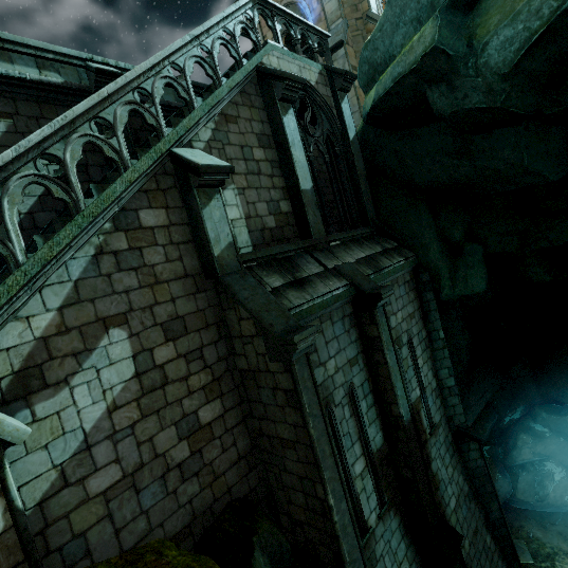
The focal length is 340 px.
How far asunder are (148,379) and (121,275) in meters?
1.73

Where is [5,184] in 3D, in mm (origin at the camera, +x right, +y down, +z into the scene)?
(-3642, -1301, 4481)

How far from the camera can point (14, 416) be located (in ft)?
14.0

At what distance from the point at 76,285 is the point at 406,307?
28.9ft

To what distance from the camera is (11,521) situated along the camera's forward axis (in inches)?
142

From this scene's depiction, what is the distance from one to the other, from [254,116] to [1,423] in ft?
25.0

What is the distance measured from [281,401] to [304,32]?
10.7 meters

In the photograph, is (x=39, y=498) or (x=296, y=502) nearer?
(x=39, y=498)

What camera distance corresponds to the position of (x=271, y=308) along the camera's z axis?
6.13m

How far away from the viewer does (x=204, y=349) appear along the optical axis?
20.8 feet

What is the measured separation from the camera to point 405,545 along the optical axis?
326 inches

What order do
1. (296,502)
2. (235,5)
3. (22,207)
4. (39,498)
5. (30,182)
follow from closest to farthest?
(39,498) < (30,182) < (296,502) < (22,207) < (235,5)

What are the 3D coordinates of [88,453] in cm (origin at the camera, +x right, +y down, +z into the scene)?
(-274, 237, 478)

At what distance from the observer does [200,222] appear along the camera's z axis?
6.28 metres

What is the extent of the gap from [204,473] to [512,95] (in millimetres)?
8781

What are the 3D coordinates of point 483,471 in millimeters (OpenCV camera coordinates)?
(6851, 6412, 11502)

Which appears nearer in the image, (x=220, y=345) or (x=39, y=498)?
(x=39, y=498)

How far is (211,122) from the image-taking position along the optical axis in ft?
23.9

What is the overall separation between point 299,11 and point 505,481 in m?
24.2

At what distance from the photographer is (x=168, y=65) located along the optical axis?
6625mm

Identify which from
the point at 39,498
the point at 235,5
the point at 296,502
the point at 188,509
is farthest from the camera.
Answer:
the point at 235,5

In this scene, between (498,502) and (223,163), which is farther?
(498,502)

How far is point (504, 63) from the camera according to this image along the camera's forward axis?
590cm
